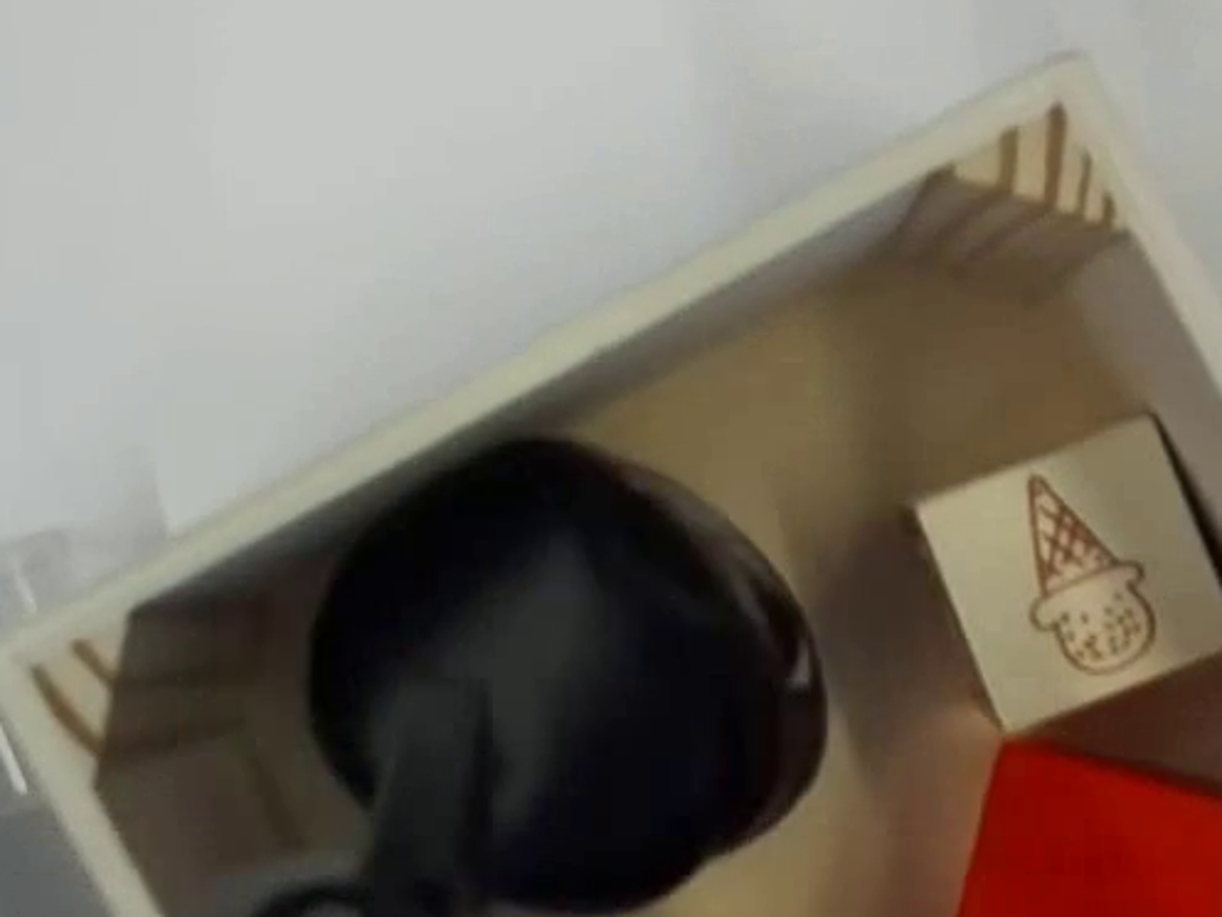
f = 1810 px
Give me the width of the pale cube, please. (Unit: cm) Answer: 3.1 centimeters.
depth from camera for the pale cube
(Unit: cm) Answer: 21.1 centimeters.
